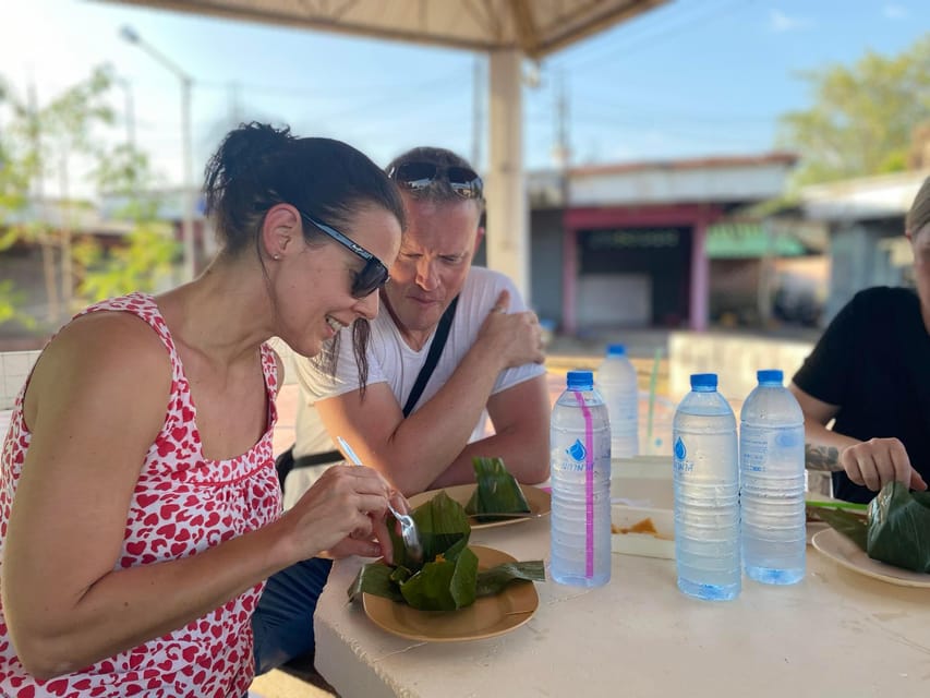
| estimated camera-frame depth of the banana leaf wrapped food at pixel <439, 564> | 0.915 meters |
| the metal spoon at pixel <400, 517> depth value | 1.003 meters |
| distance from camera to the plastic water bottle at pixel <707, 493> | 0.973 meters |
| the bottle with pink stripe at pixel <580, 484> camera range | 0.989 meters |
